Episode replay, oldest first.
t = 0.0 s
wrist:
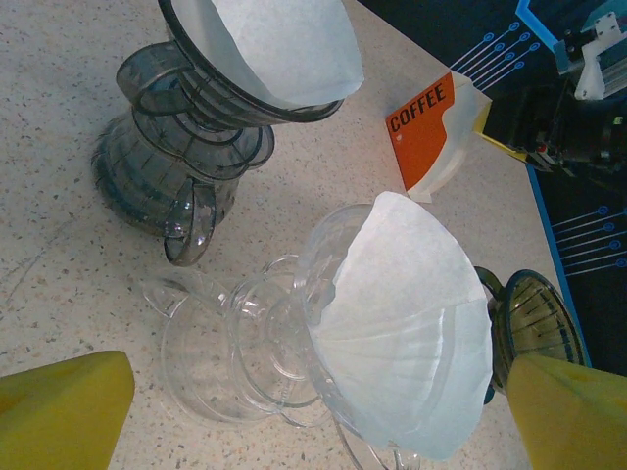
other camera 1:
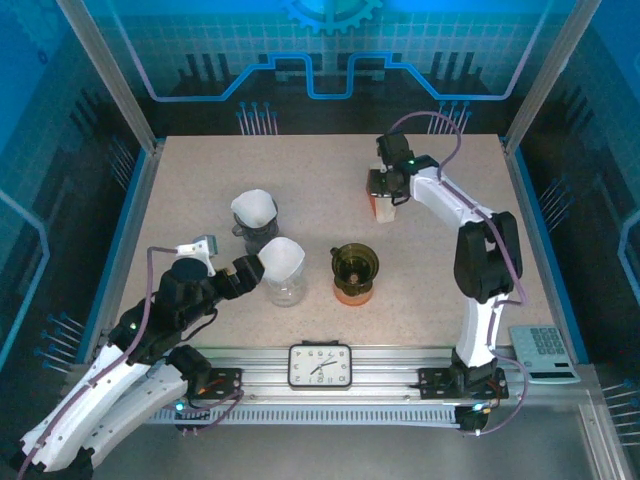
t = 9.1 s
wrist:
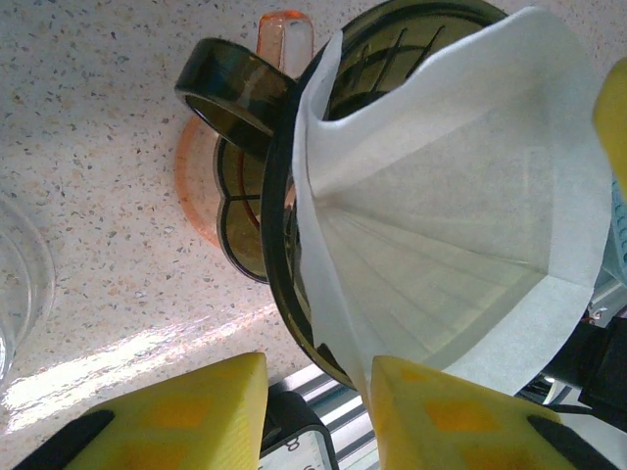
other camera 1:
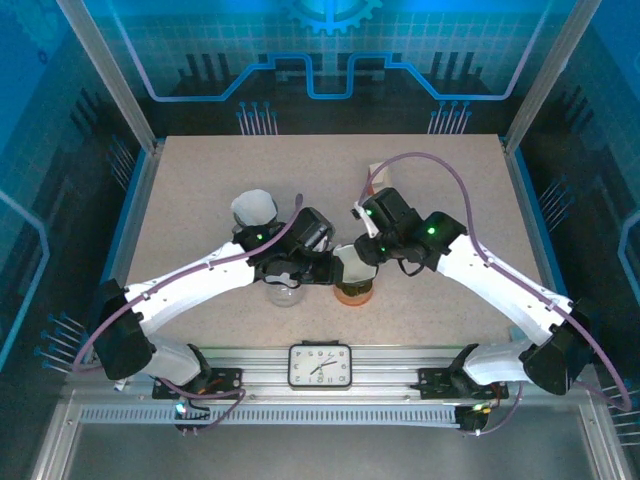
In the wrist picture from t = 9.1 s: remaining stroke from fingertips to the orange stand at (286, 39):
12.5 cm.
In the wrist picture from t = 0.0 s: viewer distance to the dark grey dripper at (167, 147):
21.3 cm.
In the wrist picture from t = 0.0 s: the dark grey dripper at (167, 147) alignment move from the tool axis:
8.6 cm left; 1.9 cm up.
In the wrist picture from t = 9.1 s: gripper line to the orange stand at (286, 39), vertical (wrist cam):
7.3 cm up.
